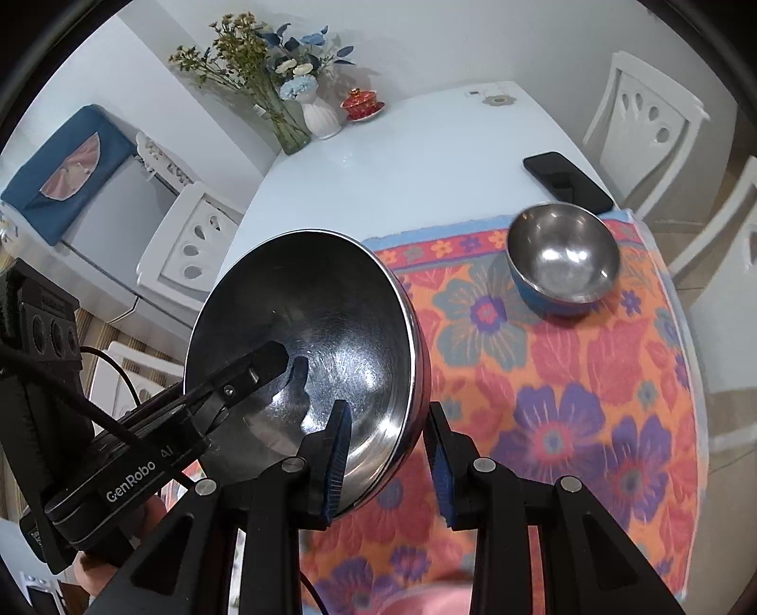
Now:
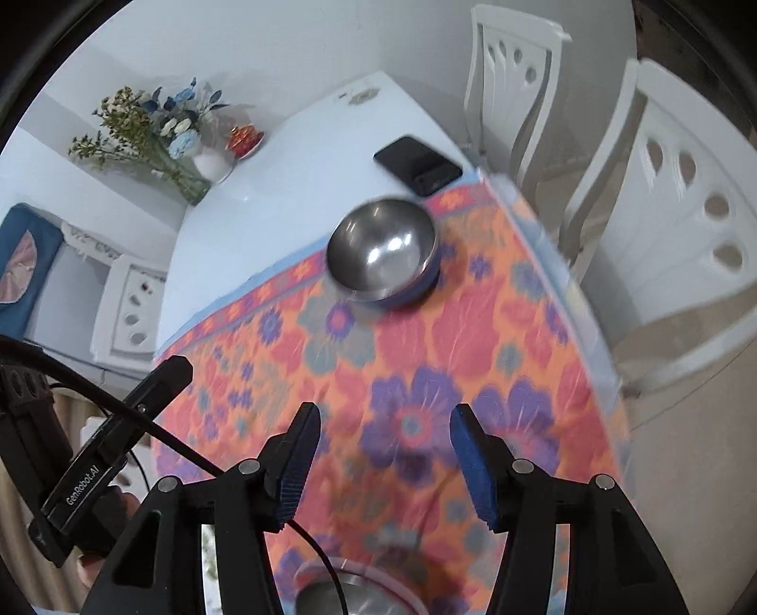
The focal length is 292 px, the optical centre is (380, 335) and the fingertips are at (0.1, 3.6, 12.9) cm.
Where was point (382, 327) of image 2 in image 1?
[536, 333]
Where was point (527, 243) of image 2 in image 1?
[667, 293]
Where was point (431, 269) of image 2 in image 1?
[602, 290]
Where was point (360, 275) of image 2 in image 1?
[530, 273]
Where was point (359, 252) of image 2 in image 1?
[533, 249]
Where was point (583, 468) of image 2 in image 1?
[676, 505]
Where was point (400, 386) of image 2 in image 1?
[548, 399]
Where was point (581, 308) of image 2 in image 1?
[695, 365]
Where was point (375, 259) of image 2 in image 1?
[542, 261]
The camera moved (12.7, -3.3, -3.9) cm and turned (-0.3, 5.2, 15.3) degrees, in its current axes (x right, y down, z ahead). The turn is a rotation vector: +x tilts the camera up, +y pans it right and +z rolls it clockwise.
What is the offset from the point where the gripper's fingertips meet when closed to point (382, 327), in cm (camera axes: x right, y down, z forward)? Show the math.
In image 1: (536, 333)
Lens distortion: too large to triangulate
Depth by eye ≈ 31.7 cm
Right of the camera = (x − centre x) × depth ÷ focal length = (382 − 380) × 31.7 ÷ 292 = 0.2 cm
Down from the camera = (y − centre y) × depth ÷ focal length = (327 − 335) × 31.7 ÷ 292 = -0.9 cm
Offset = (right, down, depth) − fingertips = (0.2, -0.9, 31.7) − (0.1, 3.6, 12.9) = (0.1, -4.5, 18.8) cm
Between the fingers? no
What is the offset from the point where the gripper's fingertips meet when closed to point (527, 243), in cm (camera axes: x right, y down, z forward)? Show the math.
In image 1: (667, 293)
Lens distortion: too large to triangulate
Depth by eye ≈ 27.5 cm
Right of the camera ≈ 15.9 cm
Down from the camera ≈ -9.9 cm
Offset = (right, down, depth) − fingertips = (15.9, -9.9, 27.5) − (0.1, 3.6, 12.9) = (15.8, -13.5, 14.6) cm
Between the fingers? no
